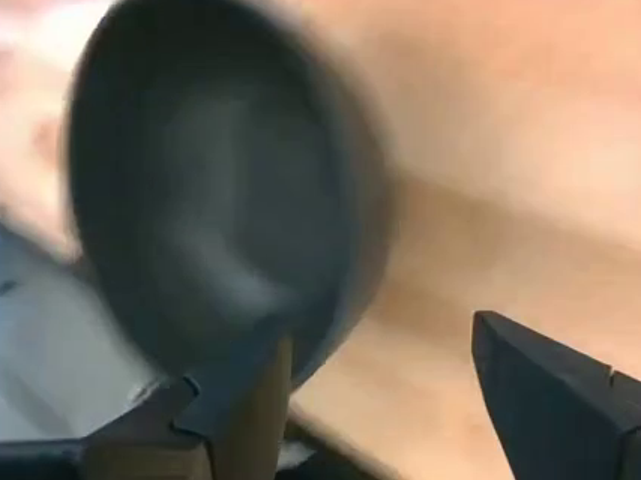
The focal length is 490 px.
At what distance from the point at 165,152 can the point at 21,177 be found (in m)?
0.26

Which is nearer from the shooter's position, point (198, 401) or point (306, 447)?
point (198, 401)

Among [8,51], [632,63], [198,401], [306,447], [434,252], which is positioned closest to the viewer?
[198,401]

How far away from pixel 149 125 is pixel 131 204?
37 mm

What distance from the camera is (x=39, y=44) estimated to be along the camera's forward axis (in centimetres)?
35.8

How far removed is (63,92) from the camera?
0.35 metres

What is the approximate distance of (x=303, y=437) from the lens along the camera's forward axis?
261 mm

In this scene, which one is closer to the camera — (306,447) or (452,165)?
(452,165)

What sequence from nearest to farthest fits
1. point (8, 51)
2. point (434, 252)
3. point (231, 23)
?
point (231, 23) < point (434, 252) < point (8, 51)

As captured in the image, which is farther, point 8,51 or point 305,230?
point 8,51

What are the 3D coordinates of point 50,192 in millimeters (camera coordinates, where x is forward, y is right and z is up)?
(384, -205, 36)

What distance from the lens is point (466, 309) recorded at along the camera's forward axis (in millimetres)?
192

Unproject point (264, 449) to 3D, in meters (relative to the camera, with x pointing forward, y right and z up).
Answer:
(0.083, -0.009, -0.036)

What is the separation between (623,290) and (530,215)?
0.04 meters

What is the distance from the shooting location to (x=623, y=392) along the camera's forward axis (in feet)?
0.23

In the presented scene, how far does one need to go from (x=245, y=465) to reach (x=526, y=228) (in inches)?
5.41

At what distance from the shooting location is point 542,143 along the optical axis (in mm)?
165

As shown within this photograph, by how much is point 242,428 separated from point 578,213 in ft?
0.46

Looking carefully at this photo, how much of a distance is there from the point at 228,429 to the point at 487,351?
0.188ft

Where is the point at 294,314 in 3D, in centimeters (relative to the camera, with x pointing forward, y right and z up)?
(20.6, -1.0, -3.1)

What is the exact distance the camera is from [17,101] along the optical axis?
39.3 centimetres

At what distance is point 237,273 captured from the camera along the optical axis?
0.744 feet

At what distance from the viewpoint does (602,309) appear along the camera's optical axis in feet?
0.53
